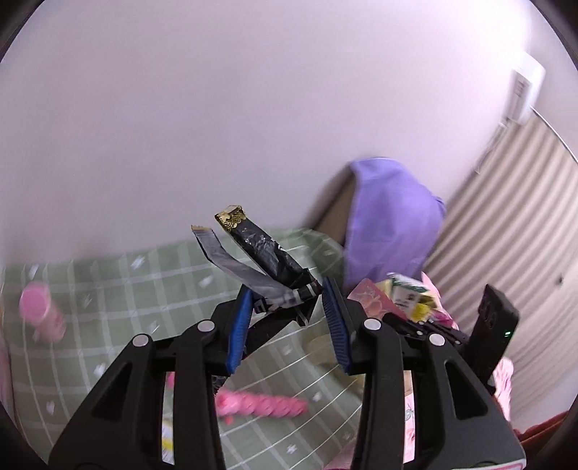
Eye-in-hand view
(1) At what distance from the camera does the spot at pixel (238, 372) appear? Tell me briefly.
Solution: Looks like 26.6 cm.
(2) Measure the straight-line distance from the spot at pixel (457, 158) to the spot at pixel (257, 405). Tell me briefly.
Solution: Looks like 124.3 cm.
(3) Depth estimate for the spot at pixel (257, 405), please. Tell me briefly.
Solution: Around 21.9 cm.
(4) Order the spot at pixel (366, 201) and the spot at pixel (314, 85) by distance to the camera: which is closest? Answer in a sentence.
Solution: The nearer one is the spot at pixel (314, 85).
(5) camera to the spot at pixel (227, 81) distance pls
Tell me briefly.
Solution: Somewhere near 18.0 cm.
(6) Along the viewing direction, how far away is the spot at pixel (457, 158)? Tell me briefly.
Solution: Roughly 83.9 cm from the viewpoint.
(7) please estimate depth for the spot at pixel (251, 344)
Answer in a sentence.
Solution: It's about 11.0 cm away.
